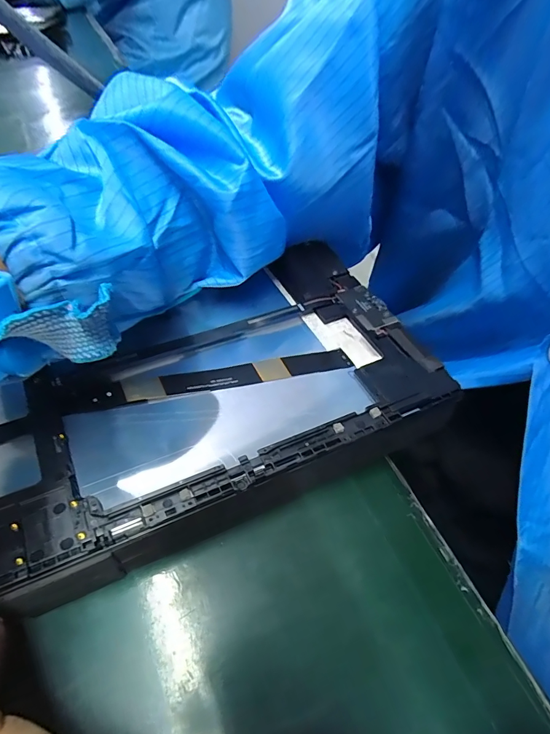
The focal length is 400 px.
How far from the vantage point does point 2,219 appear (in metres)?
0.143

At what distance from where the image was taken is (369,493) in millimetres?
187

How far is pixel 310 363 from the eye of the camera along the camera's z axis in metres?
0.214

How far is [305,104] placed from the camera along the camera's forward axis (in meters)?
0.223

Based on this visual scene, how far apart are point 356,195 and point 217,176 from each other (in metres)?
0.090

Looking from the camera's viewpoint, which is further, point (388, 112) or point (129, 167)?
point (388, 112)

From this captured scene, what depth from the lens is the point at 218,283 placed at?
0.236 metres

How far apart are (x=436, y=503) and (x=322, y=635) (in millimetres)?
182

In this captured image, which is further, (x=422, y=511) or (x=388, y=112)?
(x=388, y=112)

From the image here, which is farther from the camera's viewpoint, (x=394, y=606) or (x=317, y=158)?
(x=317, y=158)

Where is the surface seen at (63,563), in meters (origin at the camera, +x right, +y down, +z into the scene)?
(-0.078, 0.074, 0.137)

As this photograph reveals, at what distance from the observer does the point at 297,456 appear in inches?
6.71

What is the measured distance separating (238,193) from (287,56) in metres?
0.074

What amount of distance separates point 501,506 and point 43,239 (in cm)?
31.2

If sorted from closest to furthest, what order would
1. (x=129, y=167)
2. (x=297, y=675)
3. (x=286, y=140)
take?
(x=297, y=675) → (x=129, y=167) → (x=286, y=140)

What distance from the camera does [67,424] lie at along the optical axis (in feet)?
0.603

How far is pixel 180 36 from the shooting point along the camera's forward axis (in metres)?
1.017

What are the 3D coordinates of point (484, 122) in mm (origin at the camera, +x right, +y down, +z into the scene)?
(110, -121, 235)

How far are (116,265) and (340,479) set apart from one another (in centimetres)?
13.5

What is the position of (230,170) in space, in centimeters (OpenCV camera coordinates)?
(-2.0, -8.6, 20.7)

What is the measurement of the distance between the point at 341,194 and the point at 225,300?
0.090m

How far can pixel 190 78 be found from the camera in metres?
1.072

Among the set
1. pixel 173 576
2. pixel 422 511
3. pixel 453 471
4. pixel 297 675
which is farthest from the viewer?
pixel 453 471
